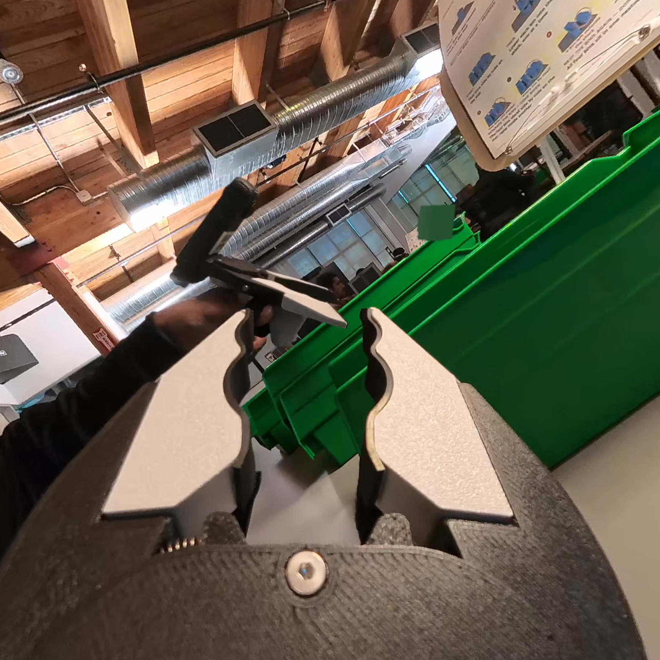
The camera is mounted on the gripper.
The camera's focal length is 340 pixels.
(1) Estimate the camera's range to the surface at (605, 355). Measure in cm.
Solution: ~17.1 cm
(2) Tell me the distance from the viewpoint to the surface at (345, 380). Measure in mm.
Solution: ~268 mm
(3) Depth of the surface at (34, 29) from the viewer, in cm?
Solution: ~197.2 cm
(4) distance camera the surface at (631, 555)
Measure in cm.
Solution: ~12.3 cm
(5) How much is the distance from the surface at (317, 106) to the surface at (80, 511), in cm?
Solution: ~397.0 cm
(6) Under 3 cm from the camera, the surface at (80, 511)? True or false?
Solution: false
